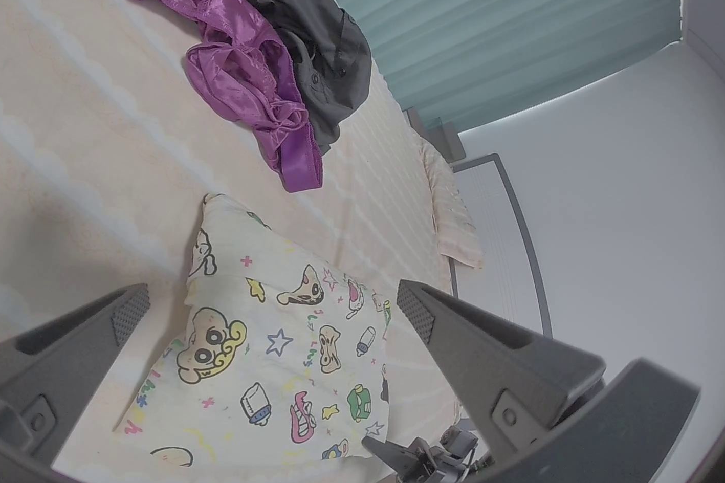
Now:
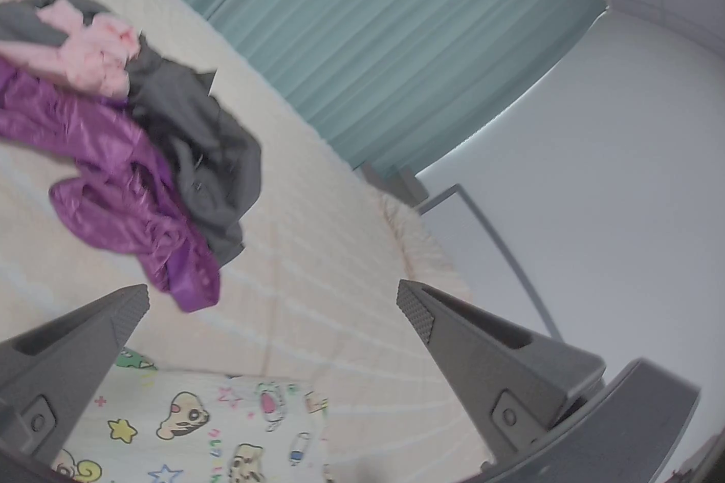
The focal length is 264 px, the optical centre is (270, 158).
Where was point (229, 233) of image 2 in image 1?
[335, 128]
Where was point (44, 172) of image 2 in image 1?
[175, 36]
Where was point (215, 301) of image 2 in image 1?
[320, 184]
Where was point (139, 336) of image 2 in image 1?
[260, 203]
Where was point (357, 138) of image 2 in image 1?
[409, 82]
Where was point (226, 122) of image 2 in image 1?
[350, 26]
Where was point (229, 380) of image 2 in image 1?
[325, 263]
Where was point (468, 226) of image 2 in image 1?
[496, 195]
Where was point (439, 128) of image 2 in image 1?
[492, 93]
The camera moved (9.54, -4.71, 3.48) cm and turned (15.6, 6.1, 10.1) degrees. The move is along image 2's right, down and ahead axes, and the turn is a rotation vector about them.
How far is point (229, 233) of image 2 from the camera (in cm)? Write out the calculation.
Match in image 1: (335, 128)
Lens distortion: small
Corrected for the turn = (335, 128) rotated by (-15.6, -6.1, -10.1) degrees = (306, 192)
Disparity in x = 306 − 229 = 77 px
Pixels from centre = 306 − 270 = 36 px
Depth = (focal length × move right − pixels from centre × move ahead) / disparity = (264 × 9.54 − 36 × 3.48) / 77 = (2518.56 − 125.28) / 77 = 2393.28 / 77 = 31.1 cm
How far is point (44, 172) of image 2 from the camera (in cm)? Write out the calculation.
Match in image 1: (175, 36)
Lens distortion: too large to triangulate
Estimated depth ≈ 22.2 cm
